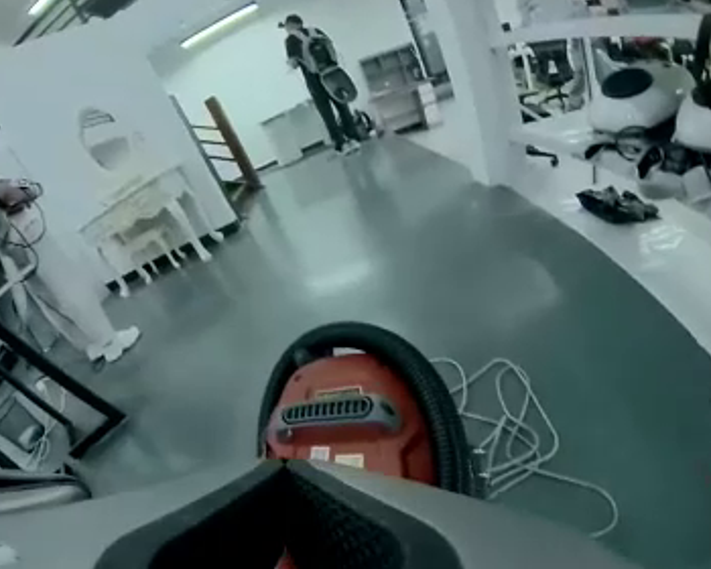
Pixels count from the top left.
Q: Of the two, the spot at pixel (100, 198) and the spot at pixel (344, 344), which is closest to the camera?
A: The spot at pixel (344, 344)
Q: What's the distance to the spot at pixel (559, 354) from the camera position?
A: 0.77 m
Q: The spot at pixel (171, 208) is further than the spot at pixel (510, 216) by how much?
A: 0.61 m
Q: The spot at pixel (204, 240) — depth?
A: 2.54 m
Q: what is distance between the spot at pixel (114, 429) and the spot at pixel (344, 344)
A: 1.28 m
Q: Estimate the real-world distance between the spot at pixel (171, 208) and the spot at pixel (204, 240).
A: 0.59 m
